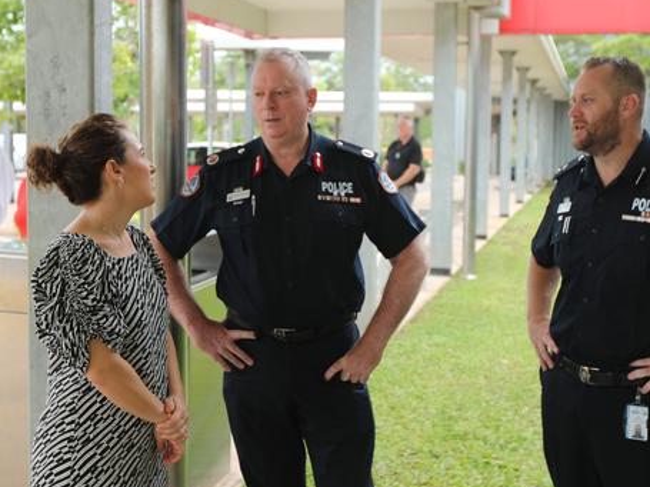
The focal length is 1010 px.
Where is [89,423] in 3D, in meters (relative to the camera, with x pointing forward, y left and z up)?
(2.59, 0.61, -0.46)

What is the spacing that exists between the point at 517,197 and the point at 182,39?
91.5ft

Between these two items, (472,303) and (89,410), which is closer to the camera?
(89,410)

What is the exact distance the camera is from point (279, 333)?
10.5 ft

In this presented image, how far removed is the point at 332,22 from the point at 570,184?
12.5 meters

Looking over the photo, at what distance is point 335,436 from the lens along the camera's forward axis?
321 cm

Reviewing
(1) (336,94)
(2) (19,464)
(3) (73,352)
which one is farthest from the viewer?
(1) (336,94)

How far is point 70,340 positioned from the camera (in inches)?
97.3

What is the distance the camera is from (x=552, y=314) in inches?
130

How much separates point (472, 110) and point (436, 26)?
116cm

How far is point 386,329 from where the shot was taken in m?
3.24

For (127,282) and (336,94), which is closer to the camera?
(127,282)

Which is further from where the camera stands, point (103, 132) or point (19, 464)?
point (19, 464)

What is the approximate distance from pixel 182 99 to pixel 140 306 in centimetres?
112

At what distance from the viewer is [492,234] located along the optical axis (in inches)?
776

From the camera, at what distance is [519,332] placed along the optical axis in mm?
9392

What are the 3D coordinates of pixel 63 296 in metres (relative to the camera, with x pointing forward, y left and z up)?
(2.47, 0.64, -0.13)

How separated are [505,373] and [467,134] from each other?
549 centimetres

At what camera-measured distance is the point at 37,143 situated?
3552mm

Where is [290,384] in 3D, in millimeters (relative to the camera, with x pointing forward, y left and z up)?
(3202, 109, -450)

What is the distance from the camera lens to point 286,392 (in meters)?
3.21

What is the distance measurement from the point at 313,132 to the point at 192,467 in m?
1.99

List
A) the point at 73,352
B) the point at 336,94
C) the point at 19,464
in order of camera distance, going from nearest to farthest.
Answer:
the point at 73,352 → the point at 19,464 → the point at 336,94
